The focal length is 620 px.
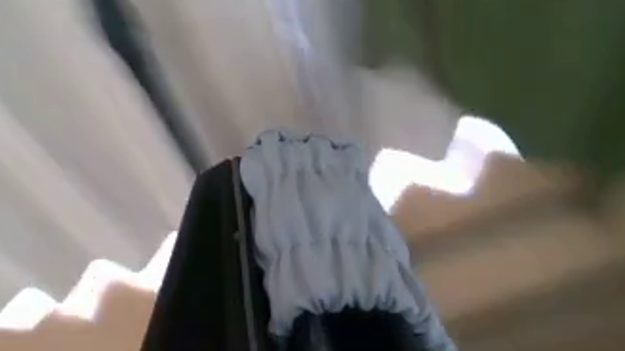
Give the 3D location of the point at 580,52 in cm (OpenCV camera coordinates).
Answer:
(24.2, -11.3, 62.9)

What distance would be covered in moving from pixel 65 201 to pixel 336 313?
99.1 centimetres

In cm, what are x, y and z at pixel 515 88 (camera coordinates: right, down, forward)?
(21.7, -9.4, 73.5)

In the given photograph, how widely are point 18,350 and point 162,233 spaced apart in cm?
45.1

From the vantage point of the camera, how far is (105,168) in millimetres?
961

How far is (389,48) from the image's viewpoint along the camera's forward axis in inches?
34.89

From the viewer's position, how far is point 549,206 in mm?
1201

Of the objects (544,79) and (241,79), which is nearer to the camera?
(544,79)

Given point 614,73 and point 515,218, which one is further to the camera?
point 515,218

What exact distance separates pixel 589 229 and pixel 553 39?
62.9 cm

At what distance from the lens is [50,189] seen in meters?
0.965

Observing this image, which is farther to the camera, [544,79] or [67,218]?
[67,218]

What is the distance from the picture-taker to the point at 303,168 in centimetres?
11.1

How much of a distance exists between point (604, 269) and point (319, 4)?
0.696 meters

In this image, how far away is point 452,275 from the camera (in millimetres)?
1167

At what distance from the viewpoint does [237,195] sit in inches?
4.34

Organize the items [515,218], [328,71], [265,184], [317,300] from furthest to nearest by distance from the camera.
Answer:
1. [515,218]
2. [328,71]
3. [265,184]
4. [317,300]

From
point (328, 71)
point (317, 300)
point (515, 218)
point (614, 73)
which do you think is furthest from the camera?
point (515, 218)

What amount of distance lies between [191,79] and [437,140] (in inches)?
19.84

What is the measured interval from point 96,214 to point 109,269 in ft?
1.038

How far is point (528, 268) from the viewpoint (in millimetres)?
1154

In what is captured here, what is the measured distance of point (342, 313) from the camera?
0.290ft

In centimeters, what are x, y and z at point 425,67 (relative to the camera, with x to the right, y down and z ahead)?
(15.0, -14.8, 90.3)
